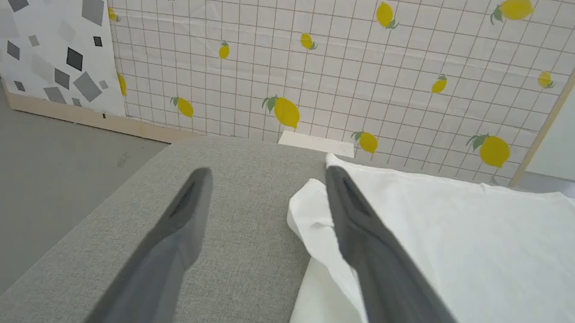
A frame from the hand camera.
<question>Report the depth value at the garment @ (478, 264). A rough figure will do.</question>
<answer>The range from the camera to the garment @ (478, 264) is 27 centimetres.</answer>
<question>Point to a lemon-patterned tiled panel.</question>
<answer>(355, 44)</answer>
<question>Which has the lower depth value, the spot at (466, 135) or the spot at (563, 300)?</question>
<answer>Looking at the spot at (466, 135) and the spot at (563, 300), what sits nearer the lens is the spot at (563, 300).</answer>
